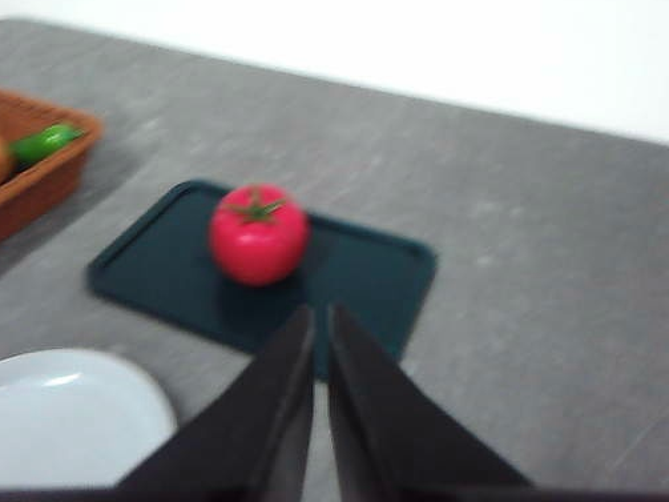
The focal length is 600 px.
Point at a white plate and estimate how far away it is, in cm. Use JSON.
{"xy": [60, 416], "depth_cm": 39.3}
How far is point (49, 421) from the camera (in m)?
0.389
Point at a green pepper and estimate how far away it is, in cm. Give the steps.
Pixel: (33, 148)
Edges: (14, 158), (74, 128)
Size in the image = √((74 - 14)² + (158 - 128)²) = 67 px
Actual size ≈ 6.5 cm
Distance from the camera = focal length · actual size / size in the image = 600 · 6.5 / 67 = 58.2 cm
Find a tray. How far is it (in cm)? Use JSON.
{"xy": [157, 269], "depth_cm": 50.5}
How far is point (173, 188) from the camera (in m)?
0.592
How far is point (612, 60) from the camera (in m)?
0.665
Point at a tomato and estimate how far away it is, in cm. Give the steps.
Pixel: (258, 225)
Edges: (223, 200), (291, 269)
Size in the image = √((291 - 223)² + (269 - 200)²) = 97 px
Actual size ≈ 7.7 cm
Distance from the camera = focal length · actual size / size in the image = 600 · 7.7 / 97 = 47.6 cm
